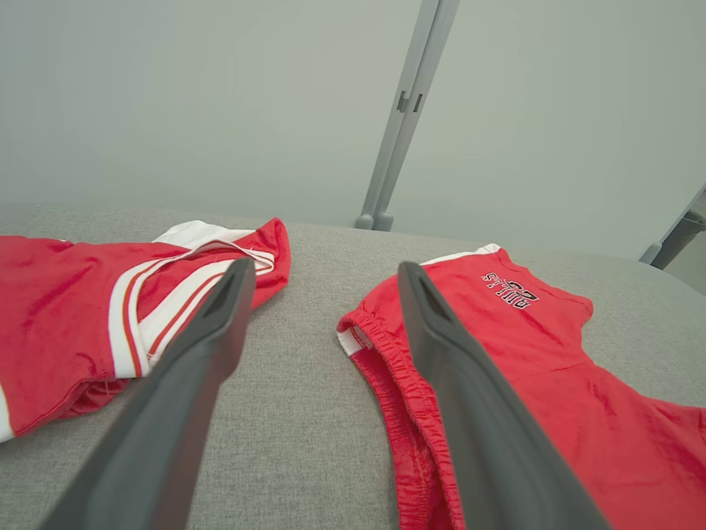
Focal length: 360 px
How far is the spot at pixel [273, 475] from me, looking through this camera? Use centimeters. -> Roughly 19.5 cm from the viewpoint.
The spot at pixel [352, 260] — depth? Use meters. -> I'd say 0.384 m.
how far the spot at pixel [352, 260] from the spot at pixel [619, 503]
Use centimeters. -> It's about 27.2 cm.
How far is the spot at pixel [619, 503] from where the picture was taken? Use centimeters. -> About 23.9 cm from the camera.
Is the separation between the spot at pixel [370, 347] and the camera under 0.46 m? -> Yep
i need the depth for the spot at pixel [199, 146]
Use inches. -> Estimated at 23.2 in.
